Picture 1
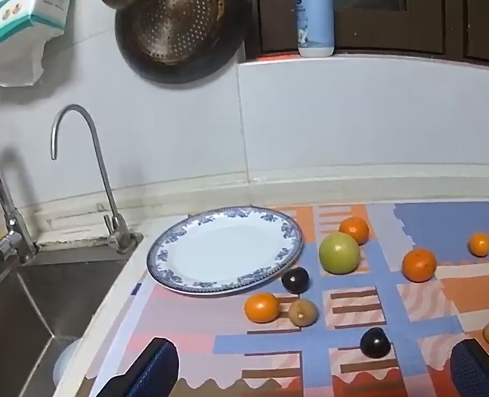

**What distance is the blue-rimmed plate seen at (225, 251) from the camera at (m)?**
approximately 0.449 metres

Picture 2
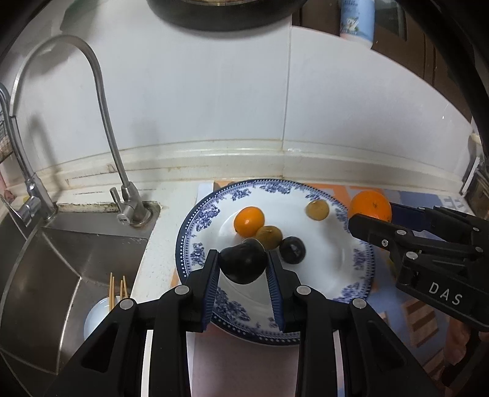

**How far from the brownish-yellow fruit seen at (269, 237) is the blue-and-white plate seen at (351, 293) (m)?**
approximately 0.100 metres

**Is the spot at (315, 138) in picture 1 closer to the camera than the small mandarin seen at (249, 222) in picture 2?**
nope

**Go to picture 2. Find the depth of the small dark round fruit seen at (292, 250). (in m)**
approximately 0.169 metres

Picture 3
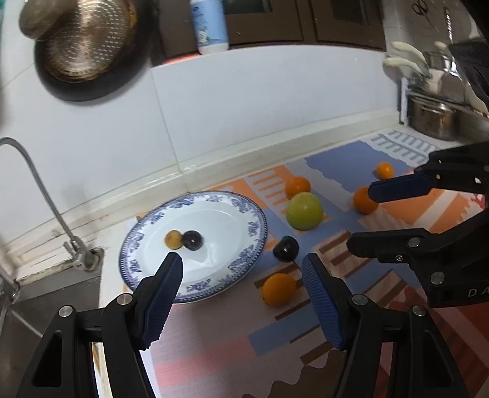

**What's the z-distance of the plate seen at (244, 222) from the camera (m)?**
approximately 0.306 metres

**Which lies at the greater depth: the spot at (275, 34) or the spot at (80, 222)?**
the spot at (275, 34)

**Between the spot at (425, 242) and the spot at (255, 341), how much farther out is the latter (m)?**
approximately 0.092 metres

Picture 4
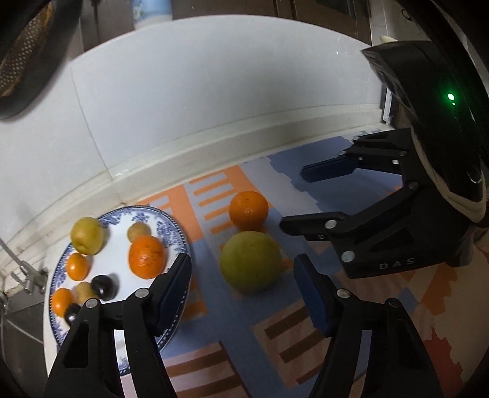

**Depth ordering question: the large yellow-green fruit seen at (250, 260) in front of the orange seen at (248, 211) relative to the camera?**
yep

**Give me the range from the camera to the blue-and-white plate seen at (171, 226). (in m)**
approximately 0.194 metres

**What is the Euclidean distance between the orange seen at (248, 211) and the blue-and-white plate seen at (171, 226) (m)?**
approximately 0.087 metres

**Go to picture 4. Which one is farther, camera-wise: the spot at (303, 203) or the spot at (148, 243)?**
the spot at (303, 203)

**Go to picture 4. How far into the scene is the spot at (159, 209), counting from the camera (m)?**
approximately 0.215 metres

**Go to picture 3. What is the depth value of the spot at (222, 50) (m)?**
approximately 0.334 metres

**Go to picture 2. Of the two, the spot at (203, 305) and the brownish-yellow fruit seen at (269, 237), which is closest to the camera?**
the spot at (203, 305)

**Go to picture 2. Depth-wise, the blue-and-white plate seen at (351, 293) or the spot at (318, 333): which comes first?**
the spot at (318, 333)

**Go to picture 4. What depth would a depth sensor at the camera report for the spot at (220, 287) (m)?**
approximately 0.151 metres

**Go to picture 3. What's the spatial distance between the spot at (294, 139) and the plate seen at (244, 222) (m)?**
approximately 0.243 metres

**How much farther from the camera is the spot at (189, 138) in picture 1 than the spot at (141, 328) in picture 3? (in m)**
0.496 metres

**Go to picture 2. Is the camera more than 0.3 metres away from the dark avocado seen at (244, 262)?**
nope

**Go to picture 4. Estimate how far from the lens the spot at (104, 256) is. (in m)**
approximately 0.181 metres

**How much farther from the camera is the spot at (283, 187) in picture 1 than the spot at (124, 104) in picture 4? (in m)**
0.371 metres

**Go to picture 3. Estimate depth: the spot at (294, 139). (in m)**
approximately 0.454 metres

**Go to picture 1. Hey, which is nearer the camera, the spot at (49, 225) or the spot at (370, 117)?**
the spot at (370, 117)

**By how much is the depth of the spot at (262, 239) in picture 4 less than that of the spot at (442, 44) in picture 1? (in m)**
0.350 metres

